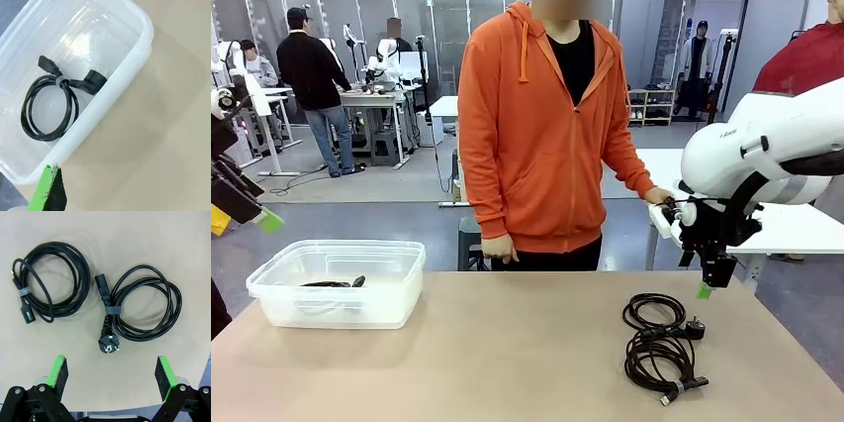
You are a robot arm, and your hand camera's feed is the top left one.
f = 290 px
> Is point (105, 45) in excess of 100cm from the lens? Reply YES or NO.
NO.
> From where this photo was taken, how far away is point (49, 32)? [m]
0.538m.
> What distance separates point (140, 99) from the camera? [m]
0.505m.
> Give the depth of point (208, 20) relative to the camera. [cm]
47.6cm.
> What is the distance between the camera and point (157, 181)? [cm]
48.0cm.
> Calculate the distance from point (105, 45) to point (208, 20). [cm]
19.0cm.
